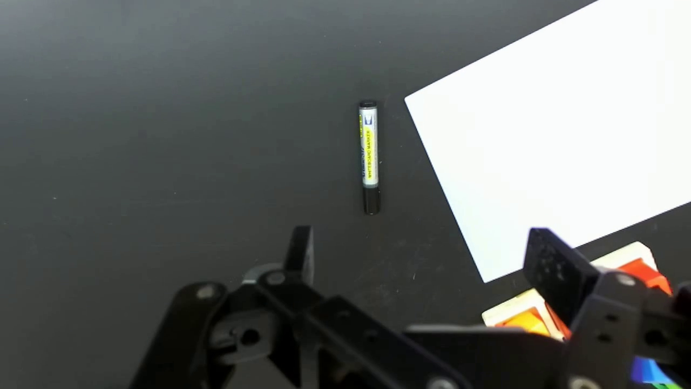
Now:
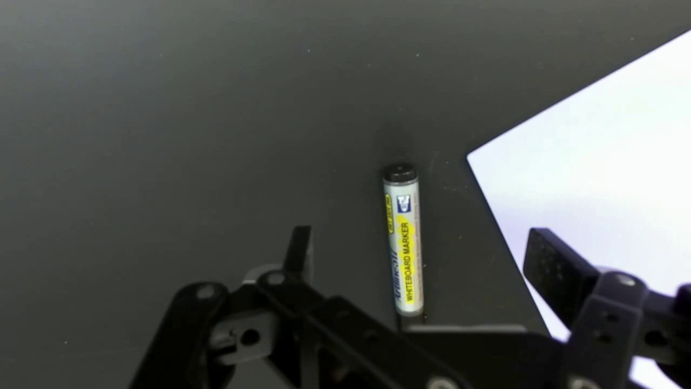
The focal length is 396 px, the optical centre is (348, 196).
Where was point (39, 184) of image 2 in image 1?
[177, 96]
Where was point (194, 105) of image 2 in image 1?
[263, 59]
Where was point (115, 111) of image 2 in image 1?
[223, 60]
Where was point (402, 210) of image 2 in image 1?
[367, 123]
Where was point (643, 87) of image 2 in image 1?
[498, 67]
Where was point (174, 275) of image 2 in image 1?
[240, 156]
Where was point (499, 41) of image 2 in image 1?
[421, 37]
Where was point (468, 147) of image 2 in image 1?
[406, 92]
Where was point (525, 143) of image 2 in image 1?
[436, 93]
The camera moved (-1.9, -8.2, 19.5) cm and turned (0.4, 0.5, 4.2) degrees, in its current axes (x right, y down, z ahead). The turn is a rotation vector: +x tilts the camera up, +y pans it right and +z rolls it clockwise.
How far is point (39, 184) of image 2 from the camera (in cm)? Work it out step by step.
In image 1: (177, 96)
Lens distortion: small
Corrected for the turn = (177, 96) rotated by (-0.4, -0.5, -4.2) degrees = (166, 111)
Parallax in x = 166 - 39 = 127 px
Pixels from centre = 166 - 348 = -182 px
Depth = (focal length · move right - pixels from centre · move ahead) / parallax = (396 · (-1.9) - (-182) · 19.5) / 127 = (-752.4 - (-3549)) / 127 = 2796.6 / 127 = 22.0 cm
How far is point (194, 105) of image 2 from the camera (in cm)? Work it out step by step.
In image 1: (263, 59)
Lens distortion: small
Corrected for the turn = (263, 59) rotated by (-0.4, -0.5, -4.2) degrees = (250, 69)
Parallax in x = 250 - 194 = 56 px
Pixels from centre = 250 - 348 = -98 px
Depth = (focal length · move right - pixels from centre · move ahead) / parallax = (396 · (-1.9) - (-98) · 19.5) / 56 = (-752.4 - (-1911)) / 56 = 1158.6 / 56 = 20.7 cm
